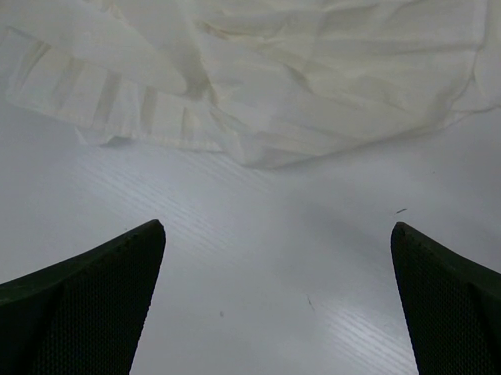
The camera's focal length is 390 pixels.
(1) From fingertips to the white crinkled clothing, what's the distance? Measure in mm.
Solution: 136 millimeters
